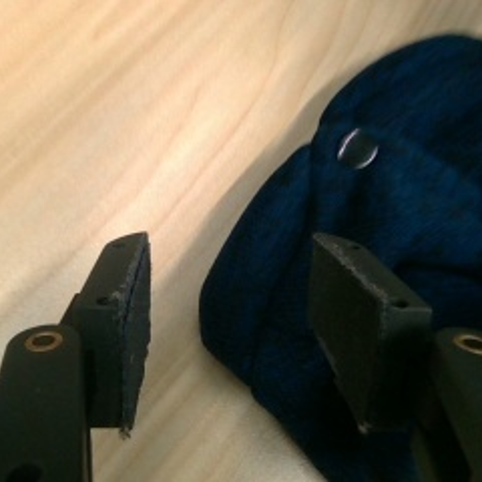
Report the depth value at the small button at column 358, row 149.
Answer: around 13.8 cm
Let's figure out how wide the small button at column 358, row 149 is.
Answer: around 1.1 cm
